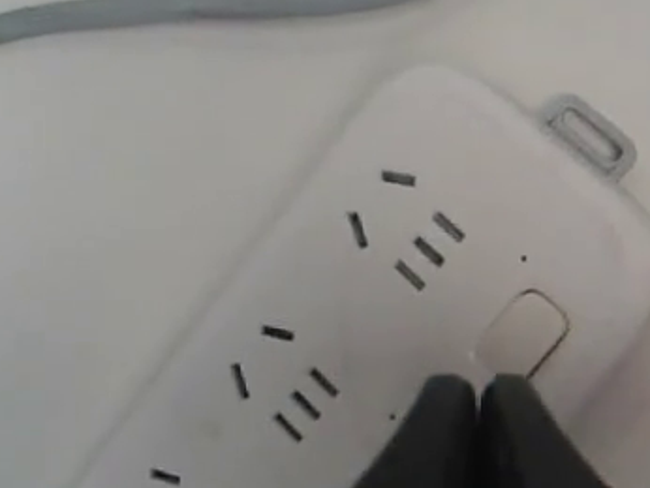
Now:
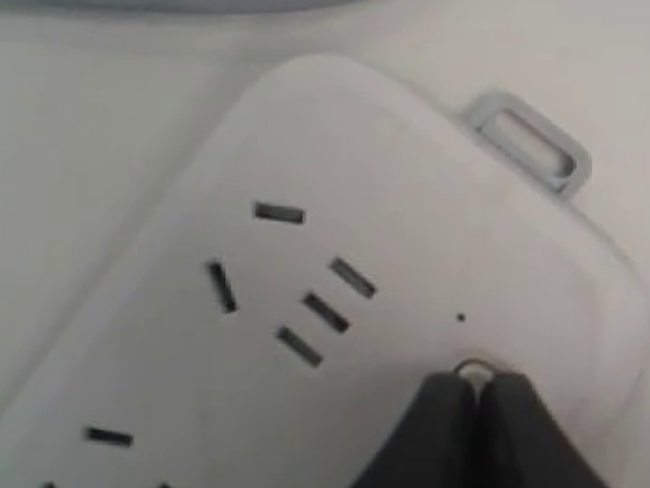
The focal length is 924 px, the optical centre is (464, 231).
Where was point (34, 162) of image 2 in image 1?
[189, 133]
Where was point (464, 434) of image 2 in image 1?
on the gripper
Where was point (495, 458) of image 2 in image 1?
on the gripper
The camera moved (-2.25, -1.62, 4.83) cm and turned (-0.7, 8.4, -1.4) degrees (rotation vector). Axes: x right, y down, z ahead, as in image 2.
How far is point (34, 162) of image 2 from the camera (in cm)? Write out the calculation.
Same point in image 1: (189, 133)
Lens distortion: small
Corrected for the turn = (189, 133) rotated by (0.7, -8.4, 1.4) degrees = (36, 107)
Shift in y = 107 - 162 = -55 px
Pixels from centre = 107 - 231 = -124 px
Depth = (focal length · move down - pixels from centre · move ahead) / shift = (924 · (-1.62) - (-124) · 4.83) / (-55) = (-1496.88 - (-598.92)) / (-55) = -897.96 / (-55) = 16.3 cm
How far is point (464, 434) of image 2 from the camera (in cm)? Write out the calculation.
Same point in image 1: it moves with the camera, so can't triangulate
Estimated depth ≈ 9.9 cm
